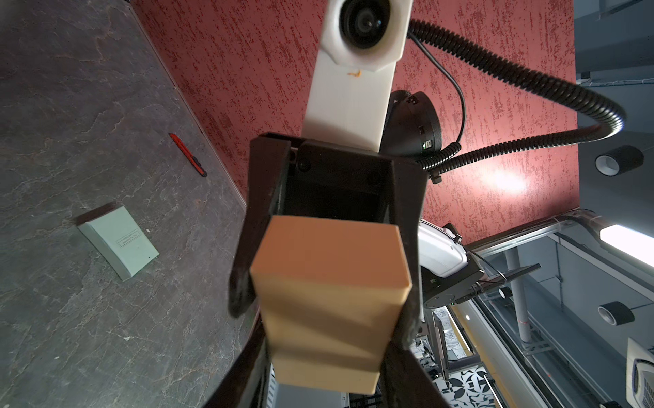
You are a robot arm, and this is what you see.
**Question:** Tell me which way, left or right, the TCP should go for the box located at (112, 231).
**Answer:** Easy: left.

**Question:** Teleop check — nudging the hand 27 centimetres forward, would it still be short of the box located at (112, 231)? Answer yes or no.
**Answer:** no

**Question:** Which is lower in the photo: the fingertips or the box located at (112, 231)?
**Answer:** In the photo, the fingertips appear lower than the box located at (112, 231).

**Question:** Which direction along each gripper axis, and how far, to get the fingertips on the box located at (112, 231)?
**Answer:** It's 26.8 centimetres left, 7.3 centimetres down and 18.1 centimetres forward in the gripper's frame.

